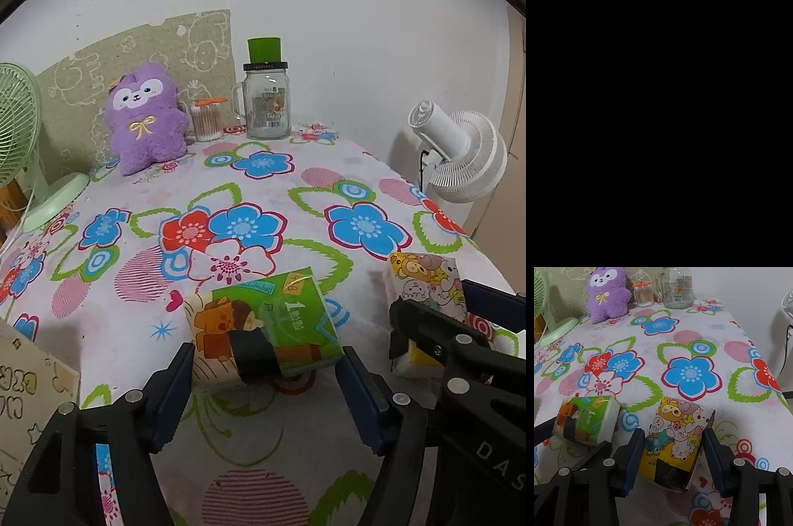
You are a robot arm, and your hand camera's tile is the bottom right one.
Question: Looking at this photo, what's the depth of the yellow cartoon tissue pack @ (676,440)?
Answer: about 116 millimetres

Question: Planning a pinch grasp on the yellow cartoon tissue pack @ (676,440): how wide is it?
Answer: about 44 millimetres

